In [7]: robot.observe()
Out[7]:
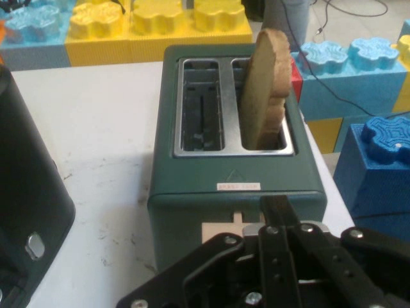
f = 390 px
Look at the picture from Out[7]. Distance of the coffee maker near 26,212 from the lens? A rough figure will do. 36 cm or so.
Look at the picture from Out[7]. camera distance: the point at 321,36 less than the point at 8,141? No.
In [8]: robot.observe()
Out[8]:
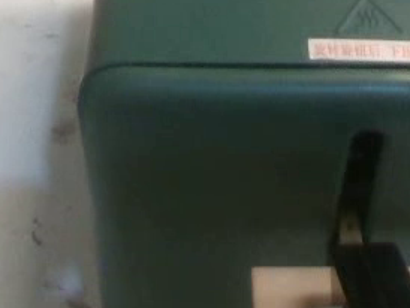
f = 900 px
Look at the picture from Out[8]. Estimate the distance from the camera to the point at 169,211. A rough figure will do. It's roughly 22 cm from the lens.
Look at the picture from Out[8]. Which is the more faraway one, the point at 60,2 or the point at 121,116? I think the point at 60,2.
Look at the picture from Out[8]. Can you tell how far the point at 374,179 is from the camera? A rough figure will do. The camera is 21 cm from the point at 374,179.
